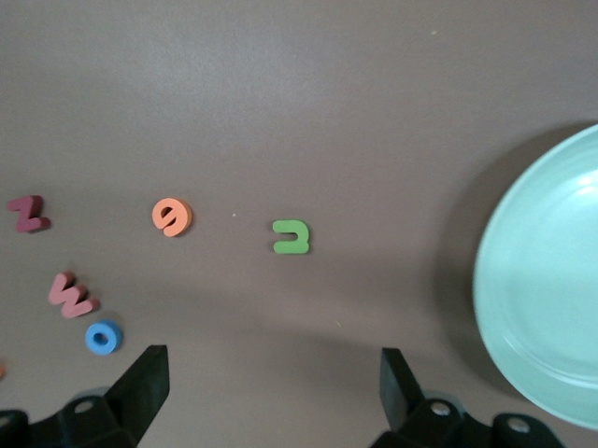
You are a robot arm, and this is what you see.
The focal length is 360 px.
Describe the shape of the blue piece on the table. A round ring
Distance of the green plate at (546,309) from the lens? 9.4 inches
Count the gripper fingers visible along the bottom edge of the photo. There are two gripper fingers.
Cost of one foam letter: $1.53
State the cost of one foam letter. $1.53
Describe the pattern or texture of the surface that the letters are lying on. The surface is plain and mostly smooth, with a few tiny pale specks.
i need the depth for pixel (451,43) 8.9 inches
